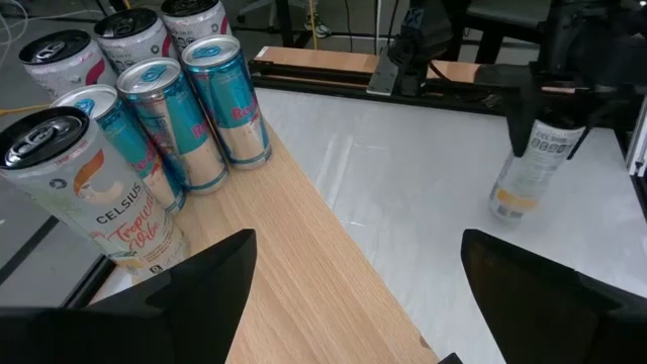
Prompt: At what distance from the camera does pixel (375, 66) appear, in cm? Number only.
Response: 74.0

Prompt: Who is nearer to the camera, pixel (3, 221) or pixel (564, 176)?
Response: pixel (564, 176)

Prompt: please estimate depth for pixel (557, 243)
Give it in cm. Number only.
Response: 44.7

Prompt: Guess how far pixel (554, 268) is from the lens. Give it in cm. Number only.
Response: 7.5

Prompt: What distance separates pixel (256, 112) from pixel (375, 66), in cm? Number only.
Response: 48.5

